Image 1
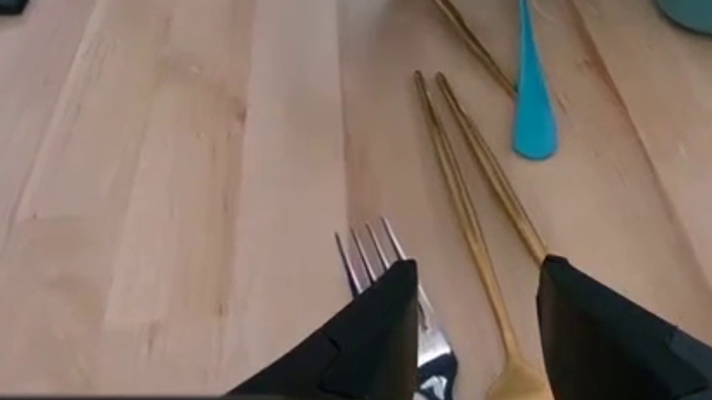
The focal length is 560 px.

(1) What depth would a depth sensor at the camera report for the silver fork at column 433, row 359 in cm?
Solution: Approx. 19.6 cm
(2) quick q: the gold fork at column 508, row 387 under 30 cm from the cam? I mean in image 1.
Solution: Yes
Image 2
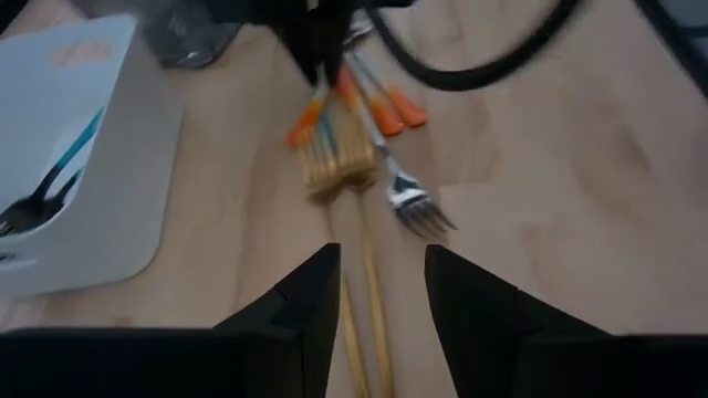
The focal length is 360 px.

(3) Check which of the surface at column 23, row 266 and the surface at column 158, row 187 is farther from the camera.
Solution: The surface at column 158, row 187
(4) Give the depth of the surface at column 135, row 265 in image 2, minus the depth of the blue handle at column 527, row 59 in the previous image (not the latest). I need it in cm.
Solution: -4.1 cm
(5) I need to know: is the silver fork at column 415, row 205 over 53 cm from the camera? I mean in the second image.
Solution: No
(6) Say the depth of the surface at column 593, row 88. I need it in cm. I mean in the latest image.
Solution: Approx. 27.6 cm
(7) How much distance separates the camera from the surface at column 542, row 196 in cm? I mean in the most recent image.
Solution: Approx. 23.6 cm
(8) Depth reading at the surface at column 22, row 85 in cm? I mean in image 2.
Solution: Approx. 29.9 cm
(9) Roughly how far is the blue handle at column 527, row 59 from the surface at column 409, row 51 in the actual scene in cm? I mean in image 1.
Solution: Approx. 6.2 cm
